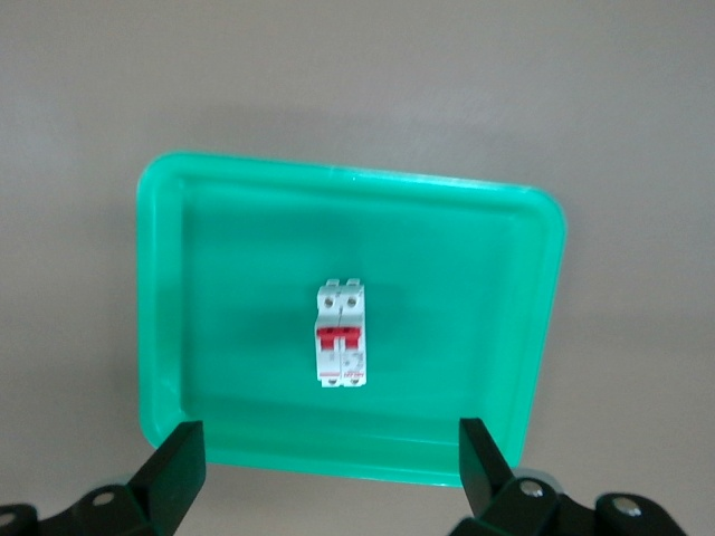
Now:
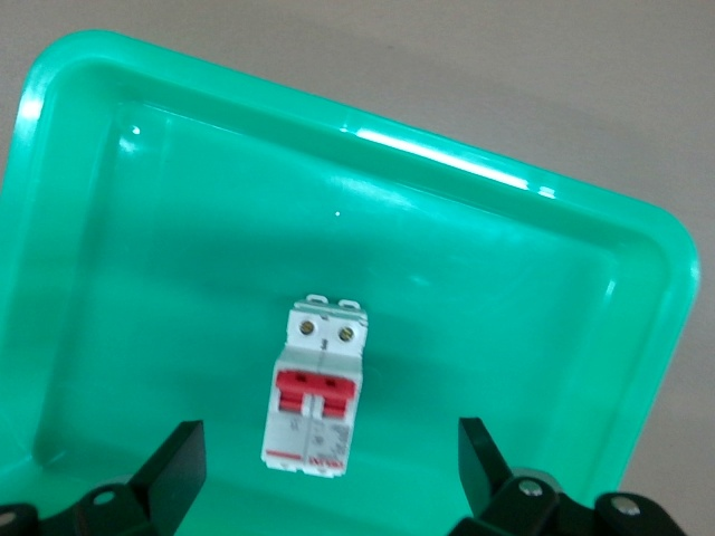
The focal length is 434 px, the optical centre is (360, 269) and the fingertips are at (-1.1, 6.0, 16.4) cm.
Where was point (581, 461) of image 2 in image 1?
[515, 353]
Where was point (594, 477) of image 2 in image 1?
[523, 361]
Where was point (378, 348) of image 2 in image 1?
[375, 305]
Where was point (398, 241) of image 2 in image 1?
[377, 237]
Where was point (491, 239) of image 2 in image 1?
[435, 225]
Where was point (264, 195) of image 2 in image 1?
[287, 225]
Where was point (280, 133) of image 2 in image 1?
[291, 186]
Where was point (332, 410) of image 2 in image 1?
[350, 345]
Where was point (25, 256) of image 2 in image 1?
[156, 291]
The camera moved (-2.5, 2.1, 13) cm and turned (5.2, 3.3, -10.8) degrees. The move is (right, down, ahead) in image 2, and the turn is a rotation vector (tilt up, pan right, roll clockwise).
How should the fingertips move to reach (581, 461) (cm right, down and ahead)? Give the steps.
Same point in image 1: (515, 353)
Lens distortion: small
With the camera's turn undone = (515, 353) rotated by (-5.2, -3.3, 10.8) degrees = (469, 418)
Disparity in x = 469 - 581 = -112 px
Pixels from centre = 469 - 360 = 109 px
Depth = (focal length * move right - pixels from centre * move ahead) / disparity = (434 * (-2.5) - 109 * 13) / (-112) = (-1085 - 1417) / (-112) = -2502 / (-112) = 22.3 cm
Right of the camera: about 11.5 cm
Down from the camera: about 10.0 cm
Offset = (right, down, depth) - fingertips = (11.5, 10.0, 22.3) - (-1.1, 6.0, 16.4) = (12.6, 4.0, 5.9) cm
Between the fingers? no
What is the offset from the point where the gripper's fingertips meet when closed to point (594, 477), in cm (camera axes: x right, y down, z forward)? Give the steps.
Same point in image 1: (523, 361)
Lens distortion: small
With the camera's turn undone = (523, 361) rotated by (-5.2, -3.3, 10.8) degrees = (475, 428)
Disparity in x = 475 - 594 = -119 px
Pixels from centre = 475 - 360 = 115 px
Depth = (focal length * move right - pixels from centre * move ahead) / disparity = (434 * (-2.5) - 115 * 13) / (-119) = (-1085 - 1495) / (-119) = -2580 / (-119) = 21.7 cm
Right of the camera: about 11.9 cm
Down from the camera: about 10.5 cm
Offset = (right, down, depth) - fingertips = (11.9, 10.5, 21.7) - (-1.1, 6.0, 16.4) = (13.0, 4.5, 5.3) cm
Between the fingers? no
